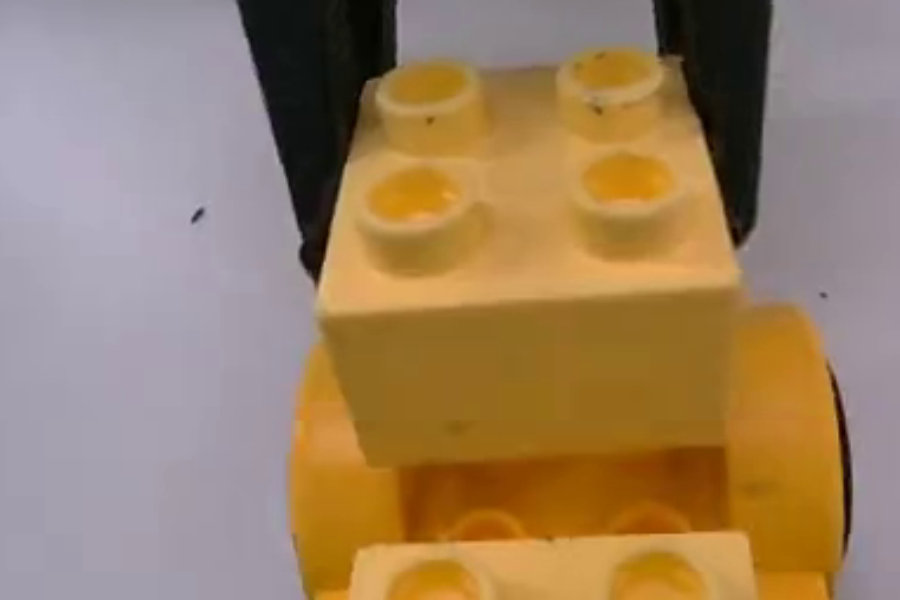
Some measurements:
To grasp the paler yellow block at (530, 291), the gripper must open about 1.4 inches.
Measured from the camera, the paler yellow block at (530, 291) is 2.9 inches away.
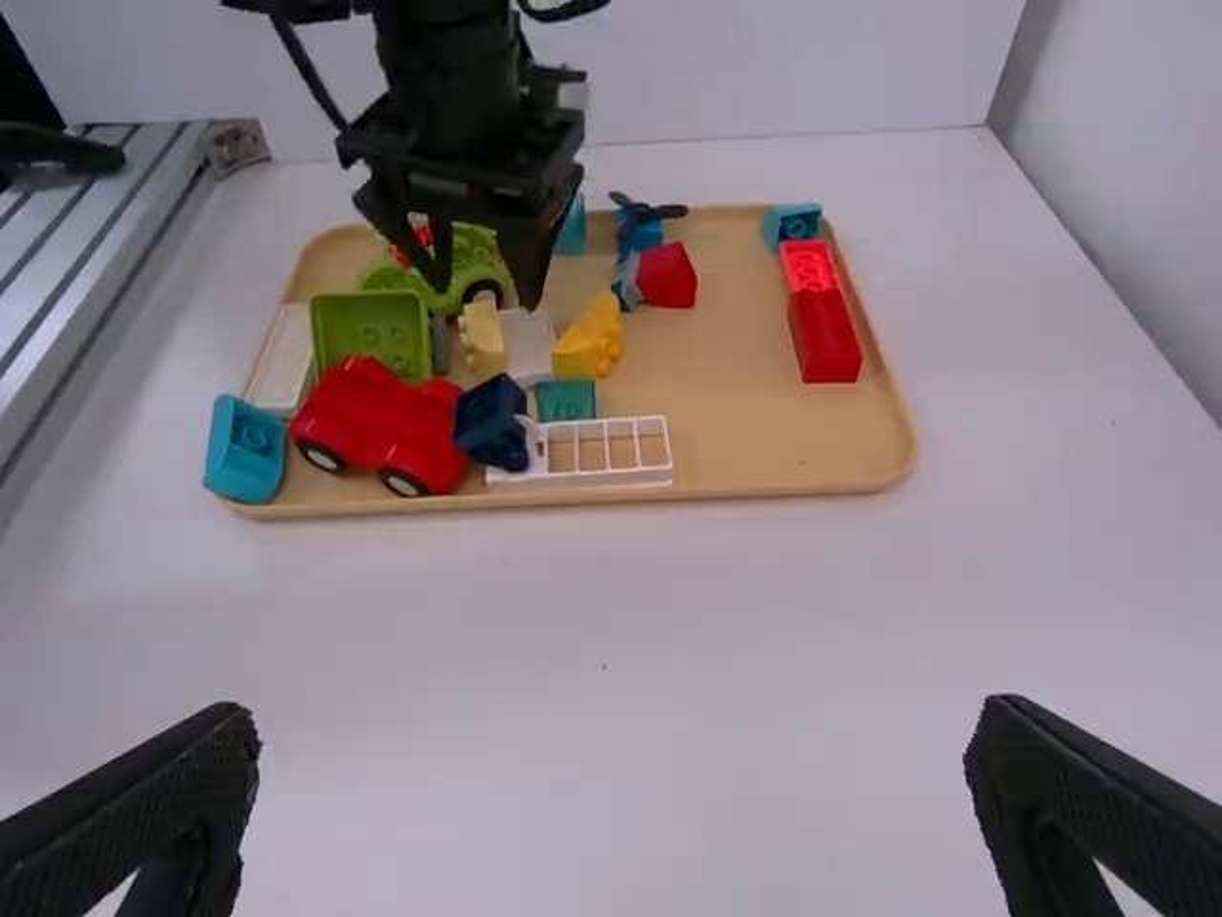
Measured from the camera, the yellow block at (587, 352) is 16.8 inches away.
